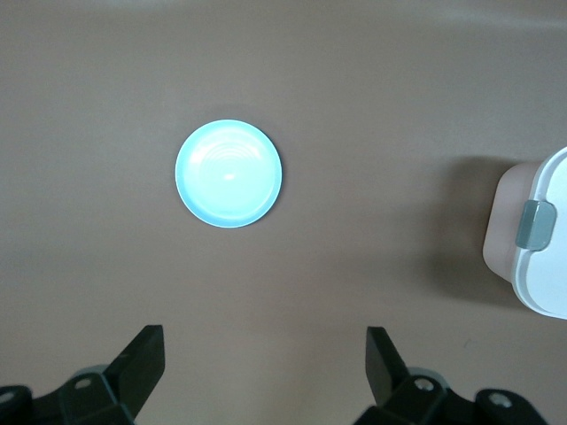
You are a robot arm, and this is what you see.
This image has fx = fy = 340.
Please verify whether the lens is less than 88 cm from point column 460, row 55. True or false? true
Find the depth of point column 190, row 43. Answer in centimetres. It's about 58.6 cm away.
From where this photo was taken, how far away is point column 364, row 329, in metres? I'd say 0.636 m.
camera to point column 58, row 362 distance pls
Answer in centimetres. Roughly 66.6 cm from the viewpoint.
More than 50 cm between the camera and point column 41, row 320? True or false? true
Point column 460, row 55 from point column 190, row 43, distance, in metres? About 0.457 m.
